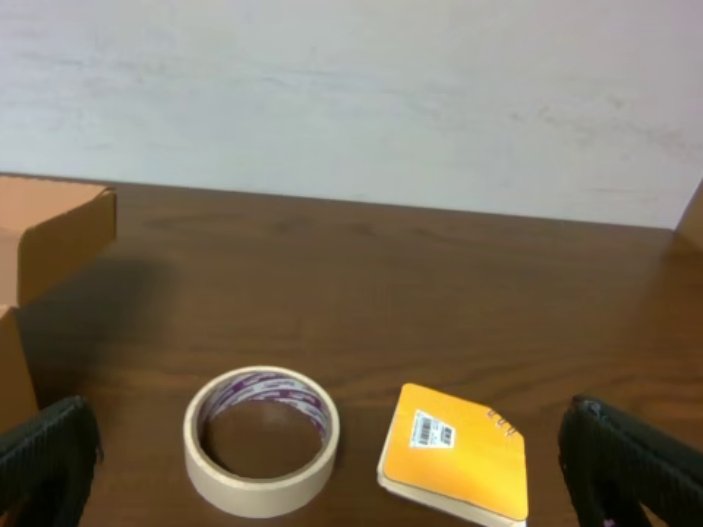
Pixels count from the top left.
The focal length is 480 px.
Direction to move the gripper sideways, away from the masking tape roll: right.
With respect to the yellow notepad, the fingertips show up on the left side of the frame.
